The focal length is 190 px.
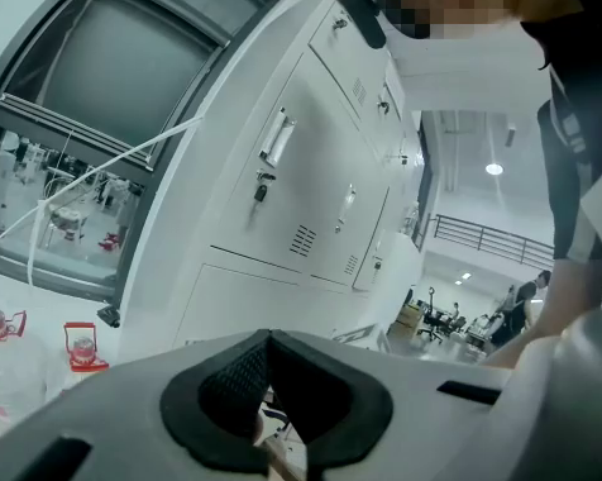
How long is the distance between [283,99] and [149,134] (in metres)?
0.809

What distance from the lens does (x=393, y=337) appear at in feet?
11.575

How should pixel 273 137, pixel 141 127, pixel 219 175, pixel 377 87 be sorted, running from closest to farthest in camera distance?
pixel 219 175 → pixel 273 137 → pixel 377 87 → pixel 141 127

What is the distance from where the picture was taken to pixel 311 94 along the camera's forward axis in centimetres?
33.8

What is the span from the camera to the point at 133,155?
0.584 metres

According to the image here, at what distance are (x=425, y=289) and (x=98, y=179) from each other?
22.737 feet

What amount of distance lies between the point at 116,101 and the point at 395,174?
1320 millimetres

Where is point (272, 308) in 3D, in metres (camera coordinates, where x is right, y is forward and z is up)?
(-0.062, 0.420, -0.156)

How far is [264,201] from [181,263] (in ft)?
0.570

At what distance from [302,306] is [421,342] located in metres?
4.653

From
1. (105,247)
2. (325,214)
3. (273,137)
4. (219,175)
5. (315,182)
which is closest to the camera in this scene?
(219,175)

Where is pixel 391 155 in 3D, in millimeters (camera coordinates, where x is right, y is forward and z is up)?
(368, 707, 333)

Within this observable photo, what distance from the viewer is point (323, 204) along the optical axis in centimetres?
45.1

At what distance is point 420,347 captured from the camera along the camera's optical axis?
3.426 meters

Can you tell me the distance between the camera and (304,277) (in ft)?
1.560

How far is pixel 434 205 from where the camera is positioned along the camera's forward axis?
18.299 ft

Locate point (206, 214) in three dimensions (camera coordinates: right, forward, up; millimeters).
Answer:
(-137, 255, 38)

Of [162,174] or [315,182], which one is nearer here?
[315,182]

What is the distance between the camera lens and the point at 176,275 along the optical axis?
0.249 m

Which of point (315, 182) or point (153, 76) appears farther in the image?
point (153, 76)

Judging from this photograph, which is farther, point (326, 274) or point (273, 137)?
point (326, 274)

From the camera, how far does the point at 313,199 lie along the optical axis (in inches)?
16.54

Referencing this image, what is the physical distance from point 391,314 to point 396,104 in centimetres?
114.1
